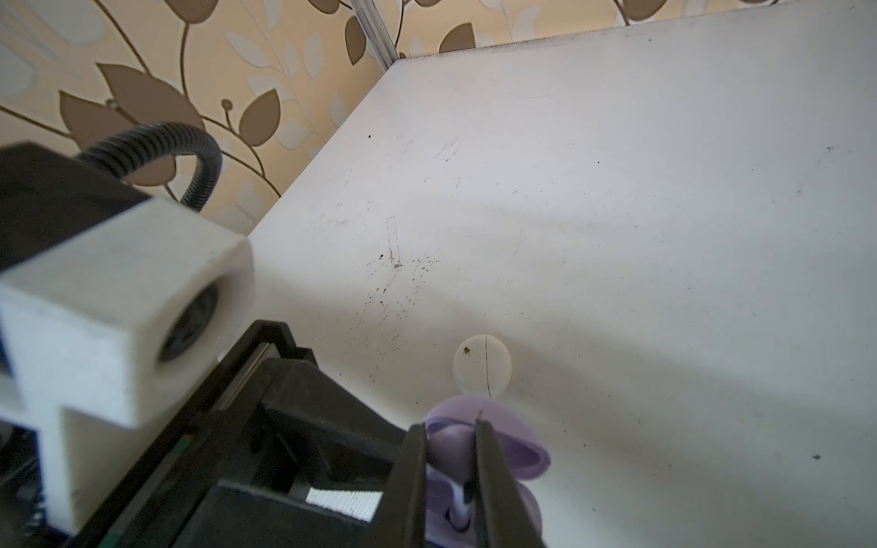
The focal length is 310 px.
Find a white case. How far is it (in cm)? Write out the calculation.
Position in the image: (482, 366)
Opposite edges: (452, 360), (512, 370)
Apparent size = sqrt((512 - 452)^2 + (370 - 360)^2) = 61 px
Physical size ≈ 4.9 cm
Depth = focal length * physical size / apparent size = 310 * 4.9 / 61 = 24.9 cm
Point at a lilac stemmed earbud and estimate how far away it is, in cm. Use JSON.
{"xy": [451, 451], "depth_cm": 9.1}
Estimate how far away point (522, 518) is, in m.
0.06
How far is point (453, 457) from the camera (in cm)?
9.0
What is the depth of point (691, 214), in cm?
26.8
